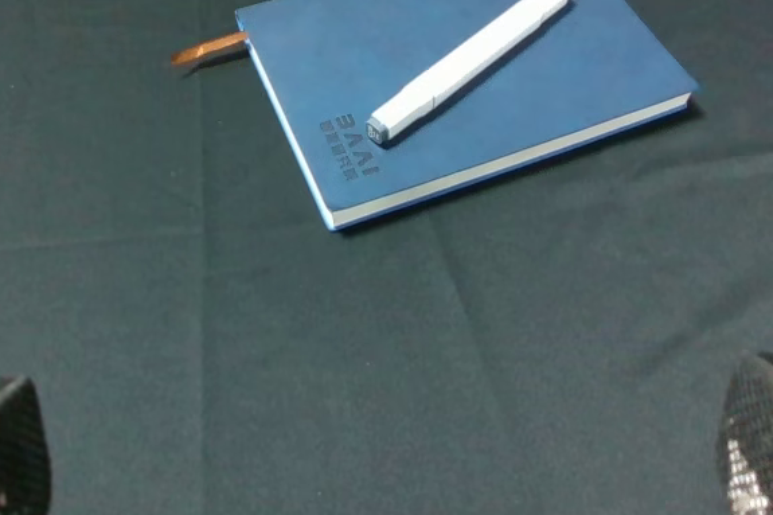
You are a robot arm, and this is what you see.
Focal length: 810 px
Is the target, the pen at (x=471, y=62), left or right of where the fingers are?
Right.
Give me the range from the camera to the pen at (x=471, y=62).
About 42.3 cm.
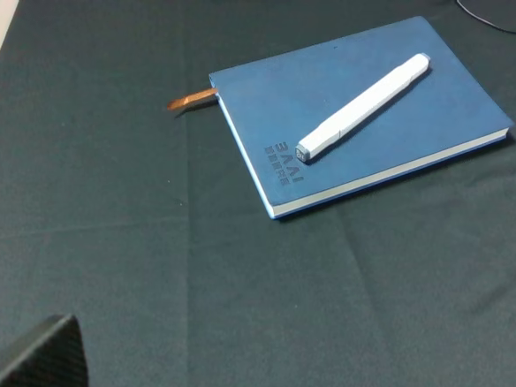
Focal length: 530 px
Is the target, the ribbon bookmark at (x=190, y=99), left or right of where the fingers are?
Left.
Give me the range from the camera to the ribbon bookmark at (x=190, y=99).
About 45.7 cm.
